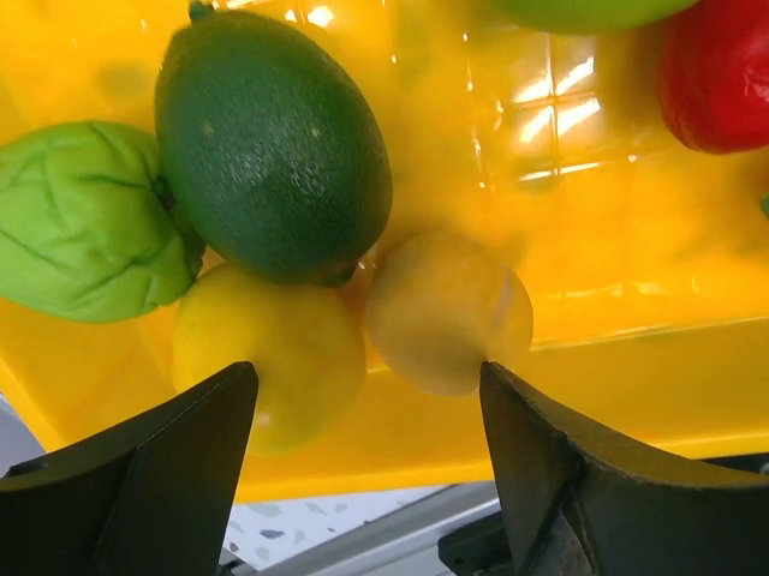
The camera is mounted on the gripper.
A point further along the ray from the wrinkled light green fruit @ (78, 222) past the dark green lime lies on which side of the dark green lime, left or right? -> Right
To bring the wrinkled light green fruit @ (78, 222) toward the dark green lime, should the gripper drag it leftward in the image? -> No
